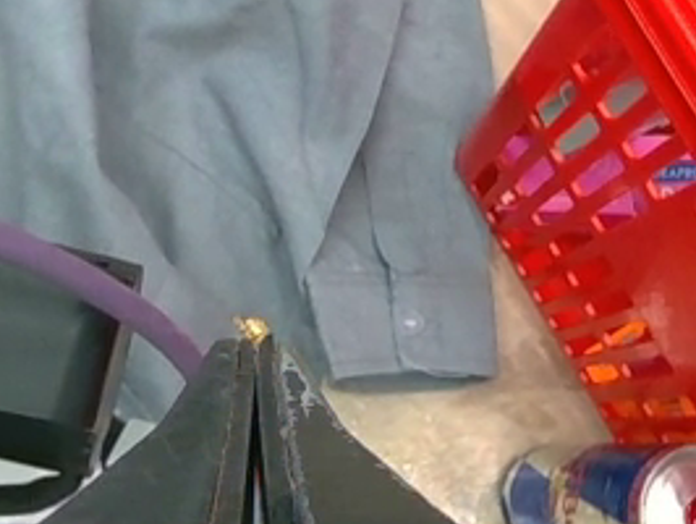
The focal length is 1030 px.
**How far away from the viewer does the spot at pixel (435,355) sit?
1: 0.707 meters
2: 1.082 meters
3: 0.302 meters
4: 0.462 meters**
4

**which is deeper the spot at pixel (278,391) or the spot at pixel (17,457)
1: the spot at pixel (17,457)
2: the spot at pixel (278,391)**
1

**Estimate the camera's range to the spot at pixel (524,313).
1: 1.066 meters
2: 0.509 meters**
2

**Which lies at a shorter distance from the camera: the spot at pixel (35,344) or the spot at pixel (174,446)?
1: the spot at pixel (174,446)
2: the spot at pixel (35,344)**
1

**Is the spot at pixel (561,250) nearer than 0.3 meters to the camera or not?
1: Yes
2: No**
2

